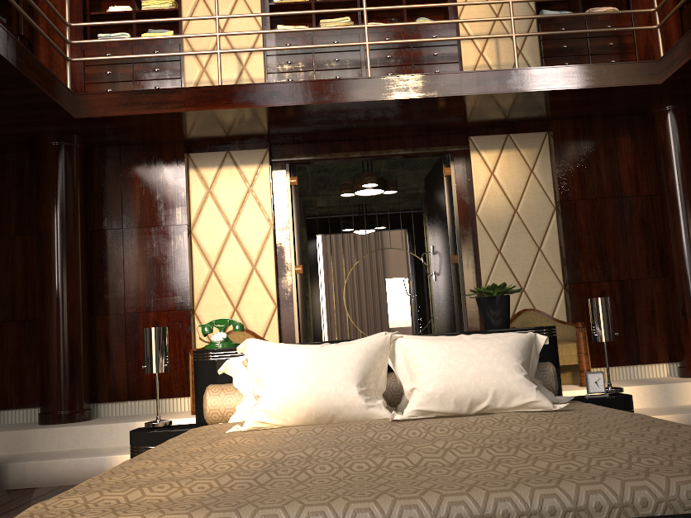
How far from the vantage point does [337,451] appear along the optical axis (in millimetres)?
1649

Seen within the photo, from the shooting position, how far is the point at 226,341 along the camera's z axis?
123 inches

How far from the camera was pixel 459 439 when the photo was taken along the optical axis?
179 cm

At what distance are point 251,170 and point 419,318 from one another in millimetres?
2590

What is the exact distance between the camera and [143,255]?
5.26 meters

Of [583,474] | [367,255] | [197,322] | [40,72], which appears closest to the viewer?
[583,474]

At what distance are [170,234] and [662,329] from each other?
11.8ft

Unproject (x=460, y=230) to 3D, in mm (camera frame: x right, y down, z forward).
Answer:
(870, -212, 5506)

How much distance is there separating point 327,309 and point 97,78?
3002 mm

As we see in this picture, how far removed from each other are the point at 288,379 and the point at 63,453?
2535mm

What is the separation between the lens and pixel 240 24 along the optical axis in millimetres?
5573

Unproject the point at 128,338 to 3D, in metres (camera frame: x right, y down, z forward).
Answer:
(-1.52, 0.56, 5.19)

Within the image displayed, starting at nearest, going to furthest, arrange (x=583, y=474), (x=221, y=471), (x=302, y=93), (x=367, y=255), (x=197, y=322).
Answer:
(x=583, y=474)
(x=221, y=471)
(x=302, y=93)
(x=197, y=322)
(x=367, y=255)

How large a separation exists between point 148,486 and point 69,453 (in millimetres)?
3251

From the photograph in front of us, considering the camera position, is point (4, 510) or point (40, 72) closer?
point (4, 510)

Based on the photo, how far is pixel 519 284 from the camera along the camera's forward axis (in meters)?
5.33

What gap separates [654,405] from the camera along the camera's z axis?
448 centimetres

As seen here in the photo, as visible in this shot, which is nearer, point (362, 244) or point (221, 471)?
point (221, 471)

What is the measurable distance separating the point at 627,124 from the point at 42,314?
4324 millimetres

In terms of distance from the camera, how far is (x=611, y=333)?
2.93 m

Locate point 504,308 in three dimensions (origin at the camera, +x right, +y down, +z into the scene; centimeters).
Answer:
(68, 21, 314)

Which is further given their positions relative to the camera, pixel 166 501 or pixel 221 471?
pixel 221 471

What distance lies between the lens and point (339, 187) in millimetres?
7048
